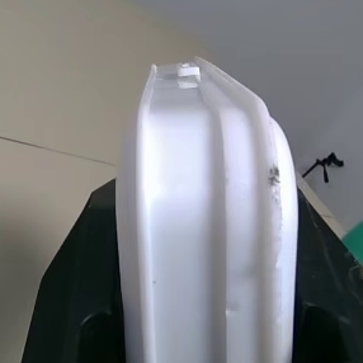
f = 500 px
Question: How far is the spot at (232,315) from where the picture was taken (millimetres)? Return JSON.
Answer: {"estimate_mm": 75}

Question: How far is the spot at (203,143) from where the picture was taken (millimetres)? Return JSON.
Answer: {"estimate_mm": 80}

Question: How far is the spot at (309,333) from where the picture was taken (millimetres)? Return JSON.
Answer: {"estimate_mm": 78}

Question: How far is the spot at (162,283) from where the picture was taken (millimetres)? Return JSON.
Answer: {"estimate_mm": 76}

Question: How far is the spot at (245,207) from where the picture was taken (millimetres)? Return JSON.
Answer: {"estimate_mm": 76}

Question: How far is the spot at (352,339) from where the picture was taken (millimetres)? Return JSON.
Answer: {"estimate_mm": 73}

